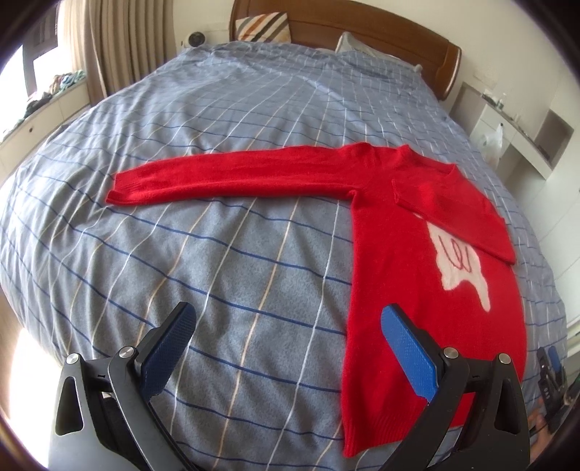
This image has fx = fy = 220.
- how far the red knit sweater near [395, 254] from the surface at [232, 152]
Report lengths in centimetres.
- My estimate is 25.6 centimetres.
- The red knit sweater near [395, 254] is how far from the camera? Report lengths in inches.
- 9.0 inches or so.
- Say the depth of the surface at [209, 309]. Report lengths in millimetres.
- Approximately 178 millimetres.
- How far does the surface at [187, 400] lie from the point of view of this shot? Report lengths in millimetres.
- Depth: 137 millimetres.
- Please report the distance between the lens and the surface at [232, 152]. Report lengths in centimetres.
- Maybe 30.1 centimetres.
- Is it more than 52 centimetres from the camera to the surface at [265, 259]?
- No
